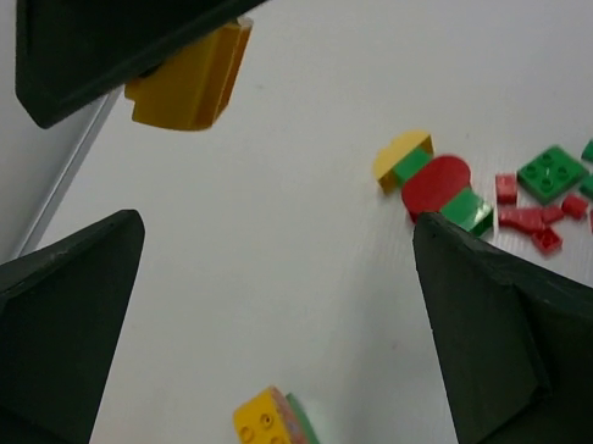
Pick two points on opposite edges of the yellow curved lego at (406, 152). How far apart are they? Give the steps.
Actual size ≈ 6.0 cm
Endpoints: (377, 180), (427, 133)
Apparent size = √((427 − 377)² + (180 − 133)²) = 69 px
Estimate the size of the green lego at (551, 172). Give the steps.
Actual size ≈ 4.3 cm
Endpoints: (528, 192), (571, 157)
Apparent size = √((571 − 528)² + (192 − 157)²) = 55 px
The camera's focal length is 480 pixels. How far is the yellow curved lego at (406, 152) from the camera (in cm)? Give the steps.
Depth = focal length × actual size ÷ apparent size = 480 × 6.0 ÷ 69 = 41.7 cm
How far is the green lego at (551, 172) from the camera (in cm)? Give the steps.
Depth = focal length × actual size ÷ apparent size = 480 × 4.3 ÷ 55 = 37.5 cm
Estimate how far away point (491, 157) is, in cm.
42.2
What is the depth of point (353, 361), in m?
0.38
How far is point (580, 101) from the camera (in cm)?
41.9
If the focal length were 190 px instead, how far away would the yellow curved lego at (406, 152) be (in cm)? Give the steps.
Depth = focal length × actual size ÷ apparent size = 190 × 6.0 ÷ 69 = 16.5 cm
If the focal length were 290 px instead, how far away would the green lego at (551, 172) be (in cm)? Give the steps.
Depth = focal length × actual size ÷ apparent size = 290 × 4.3 ÷ 55 = 22.7 cm
